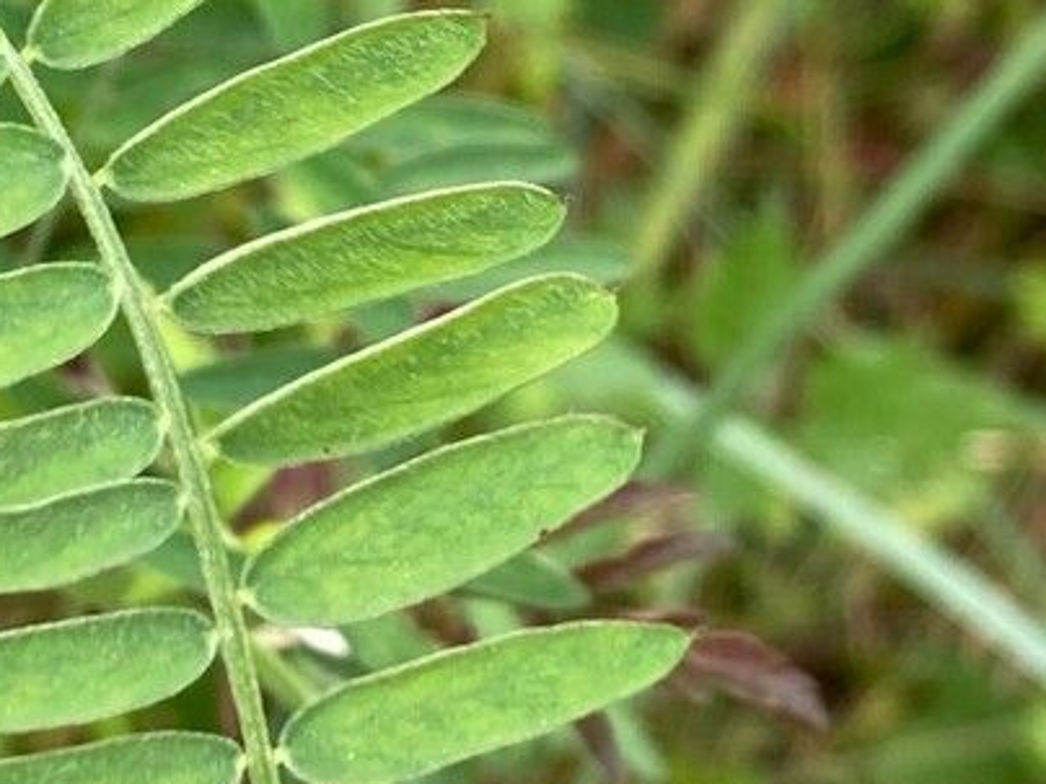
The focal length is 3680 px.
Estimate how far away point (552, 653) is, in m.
0.19
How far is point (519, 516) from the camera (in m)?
0.20
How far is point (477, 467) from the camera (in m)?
0.20
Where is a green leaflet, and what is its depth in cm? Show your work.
Pixel: (472, 699)
Edges: (286, 756), (684, 637)
Size in pixels = sqrt((684 - 286)^2 + (756 - 637)^2) = 415 px
Real size: about 2.2 cm
Depth = focal length * real size / size in pixels = 3680 * 2.2 / 415 = 19.5 cm
